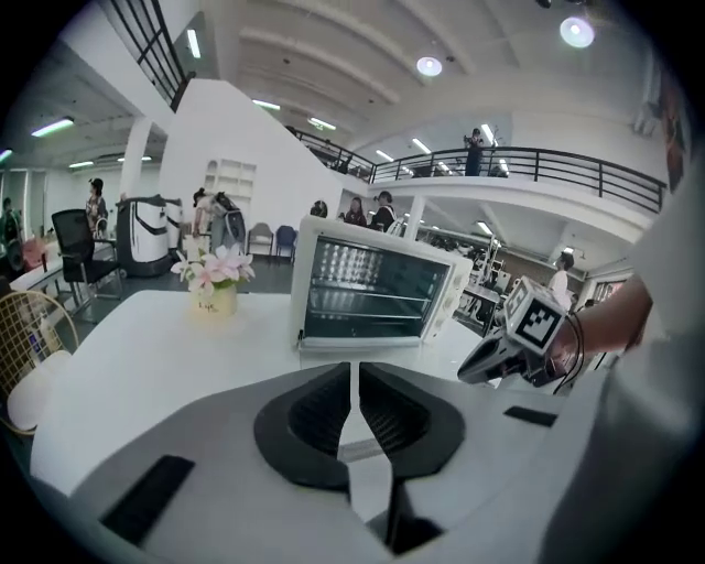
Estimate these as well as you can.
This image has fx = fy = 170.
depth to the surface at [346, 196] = 5.0 m
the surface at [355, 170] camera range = 4.8 m
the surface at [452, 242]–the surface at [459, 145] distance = 2.5 m
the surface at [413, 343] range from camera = 0.4 m
